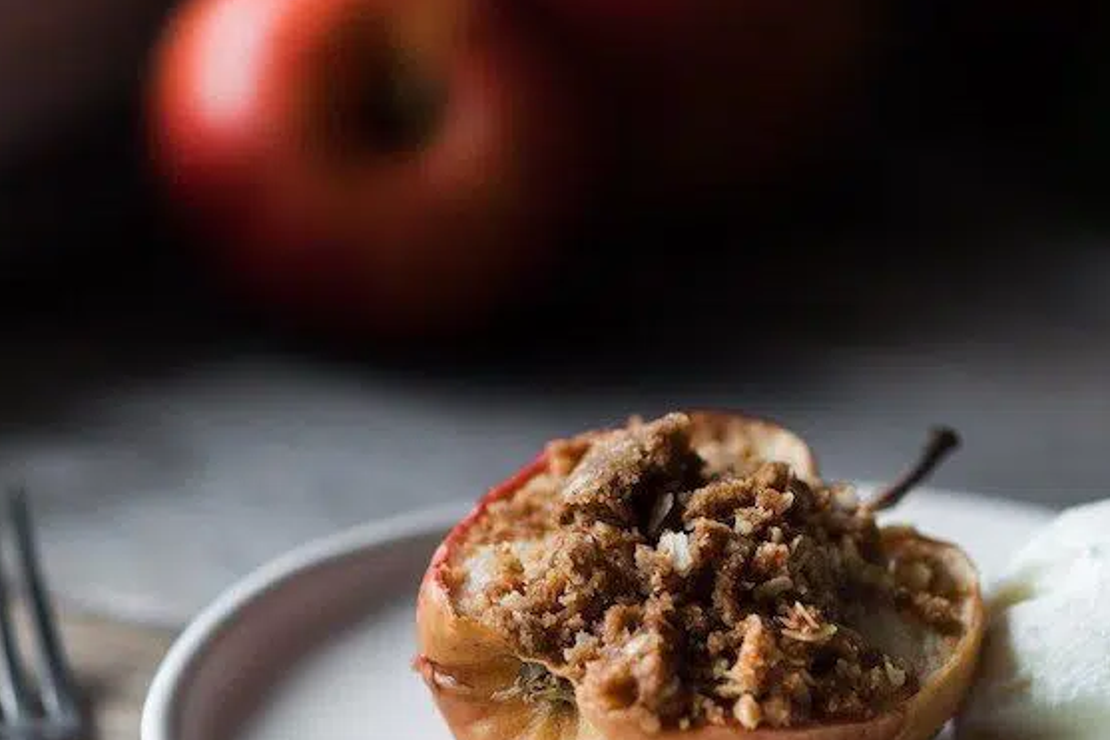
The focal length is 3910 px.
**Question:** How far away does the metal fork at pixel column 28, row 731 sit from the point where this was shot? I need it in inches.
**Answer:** Approx. 21.0 in

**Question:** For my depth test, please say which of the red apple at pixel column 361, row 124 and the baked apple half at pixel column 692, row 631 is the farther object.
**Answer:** The red apple

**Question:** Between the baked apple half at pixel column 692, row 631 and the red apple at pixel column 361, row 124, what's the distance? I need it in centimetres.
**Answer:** Approx. 21.8 cm

